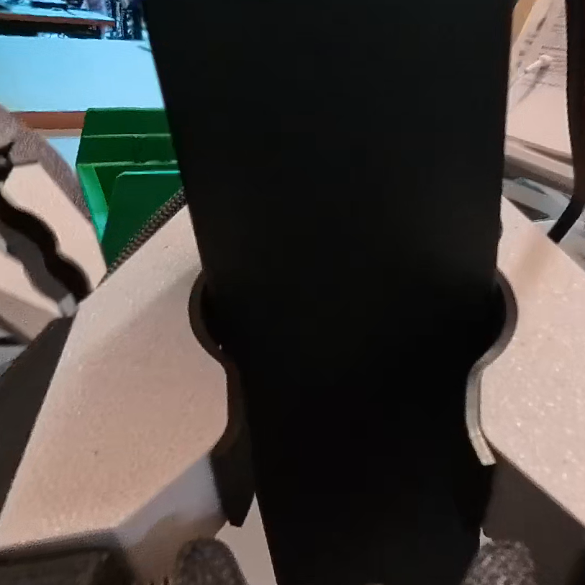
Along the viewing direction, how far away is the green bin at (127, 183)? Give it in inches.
14.3 in
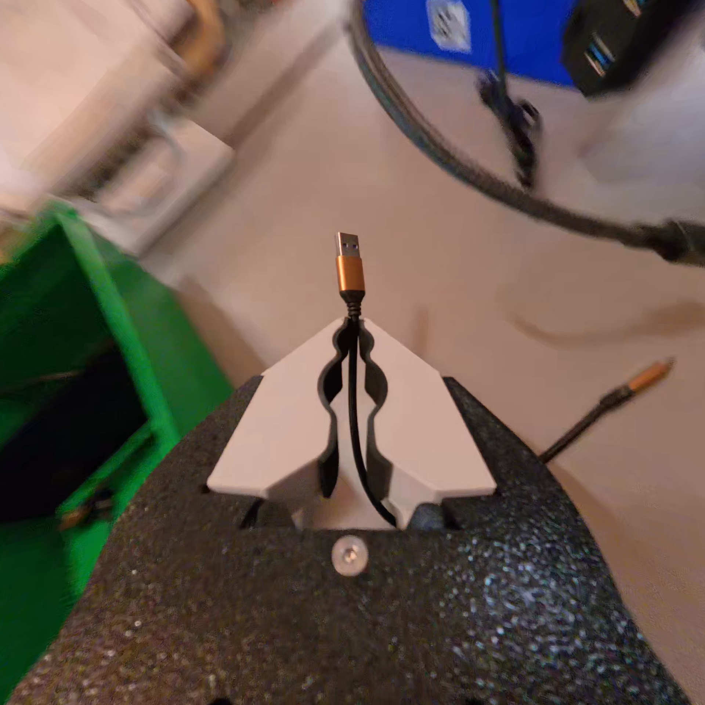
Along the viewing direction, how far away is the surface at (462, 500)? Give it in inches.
2.5 in
